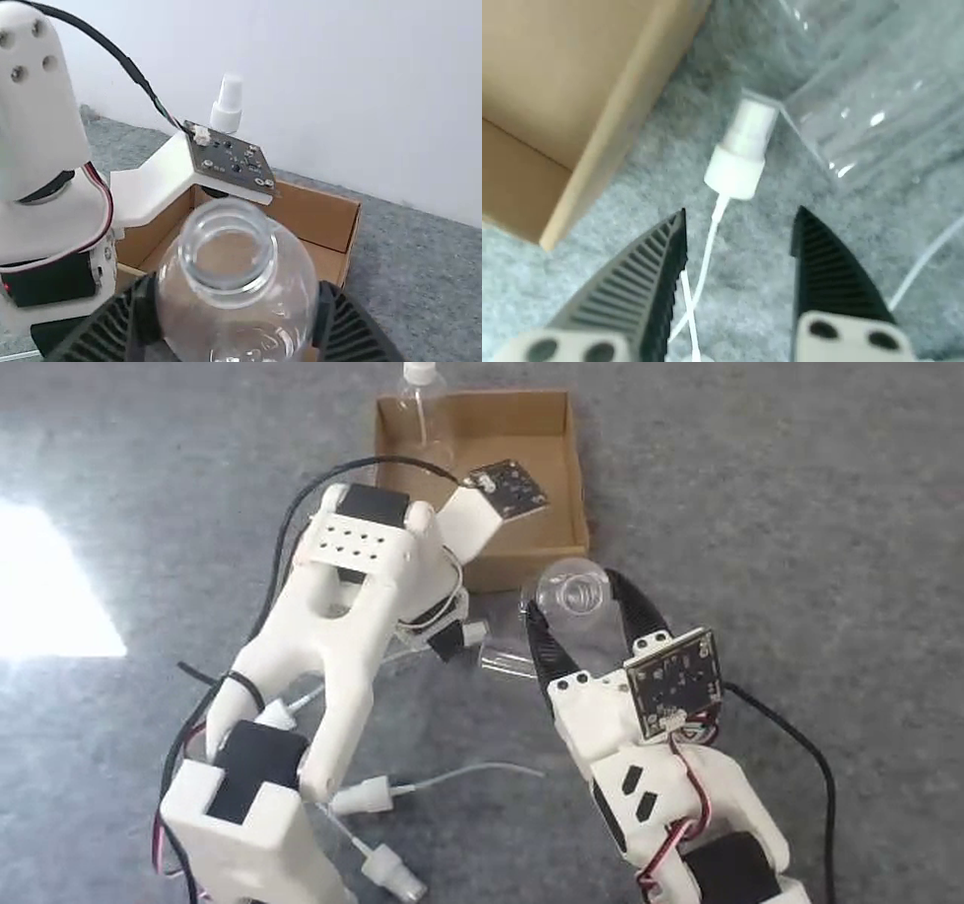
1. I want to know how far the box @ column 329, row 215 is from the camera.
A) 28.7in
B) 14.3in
B)
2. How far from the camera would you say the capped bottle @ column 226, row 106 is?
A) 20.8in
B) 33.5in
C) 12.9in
C)
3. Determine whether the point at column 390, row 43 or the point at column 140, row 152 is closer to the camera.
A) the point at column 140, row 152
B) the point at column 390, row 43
B)
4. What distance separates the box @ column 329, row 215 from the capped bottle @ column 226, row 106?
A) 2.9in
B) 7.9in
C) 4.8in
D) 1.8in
C)
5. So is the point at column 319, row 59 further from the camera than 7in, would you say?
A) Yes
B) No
A)
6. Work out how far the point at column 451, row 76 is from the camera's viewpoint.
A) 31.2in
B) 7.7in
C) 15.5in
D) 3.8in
C)
